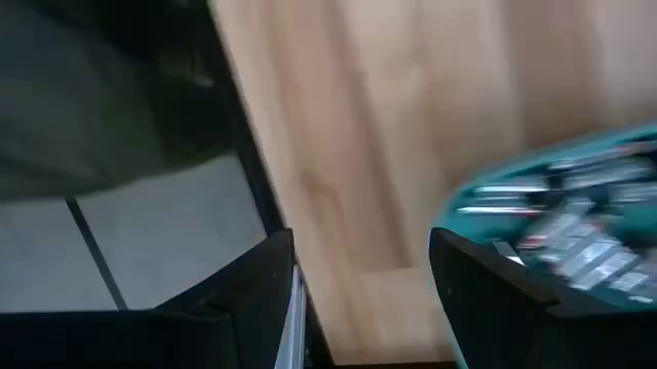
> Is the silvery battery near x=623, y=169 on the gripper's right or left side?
right
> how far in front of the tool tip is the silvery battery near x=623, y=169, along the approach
9.3 cm
